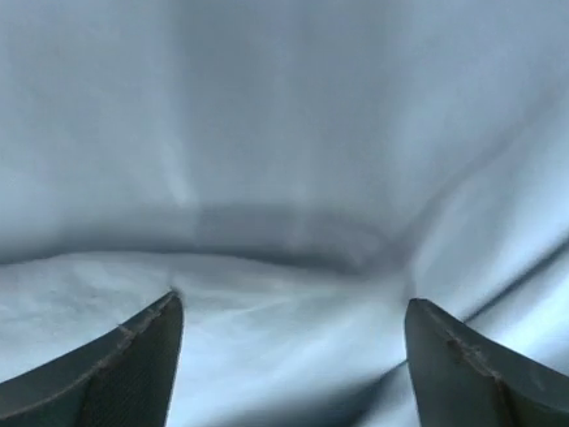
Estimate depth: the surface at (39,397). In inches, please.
3.0 inches or so.

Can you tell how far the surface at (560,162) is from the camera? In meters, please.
The surface at (560,162) sits about 0.131 meters away.

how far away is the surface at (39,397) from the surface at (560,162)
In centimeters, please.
Somewhere around 12.9 centimeters.

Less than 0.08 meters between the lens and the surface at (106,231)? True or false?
false

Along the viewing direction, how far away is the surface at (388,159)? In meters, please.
Roughly 0.134 meters.

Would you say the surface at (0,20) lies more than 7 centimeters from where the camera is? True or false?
true

